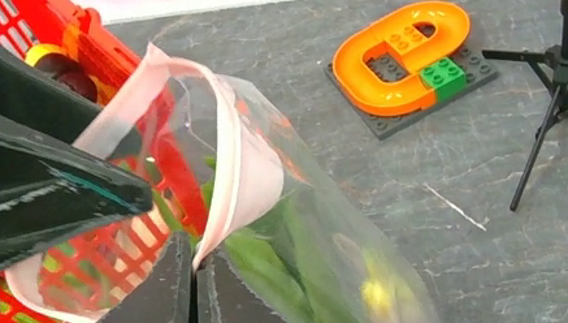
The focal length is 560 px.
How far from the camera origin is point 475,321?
0.442m

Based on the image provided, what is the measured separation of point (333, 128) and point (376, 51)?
9.6 cm

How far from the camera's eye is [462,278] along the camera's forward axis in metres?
0.466

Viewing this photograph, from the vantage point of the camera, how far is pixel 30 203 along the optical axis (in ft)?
0.620

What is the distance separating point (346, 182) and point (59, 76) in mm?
321

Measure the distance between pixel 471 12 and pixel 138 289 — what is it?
62.2 centimetres

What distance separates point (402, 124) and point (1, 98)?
1.386 feet

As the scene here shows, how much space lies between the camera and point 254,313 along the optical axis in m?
0.090

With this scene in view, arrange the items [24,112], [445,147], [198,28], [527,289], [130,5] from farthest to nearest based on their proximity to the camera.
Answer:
[130,5], [198,28], [445,147], [527,289], [24,112]

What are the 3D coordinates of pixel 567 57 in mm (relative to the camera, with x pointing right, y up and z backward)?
(216, 80, -472)

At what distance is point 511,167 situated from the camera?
1.687ft

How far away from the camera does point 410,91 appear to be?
0.574 meters

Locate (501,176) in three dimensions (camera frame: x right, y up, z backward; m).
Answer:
(0.183, -0.013, -0.512)

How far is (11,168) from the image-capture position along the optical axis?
7.15 inches

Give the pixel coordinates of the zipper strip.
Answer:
(232, 164)

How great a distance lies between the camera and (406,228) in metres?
0.507

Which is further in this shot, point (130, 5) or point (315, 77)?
point (130, 5)

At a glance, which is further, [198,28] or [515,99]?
[198,28]
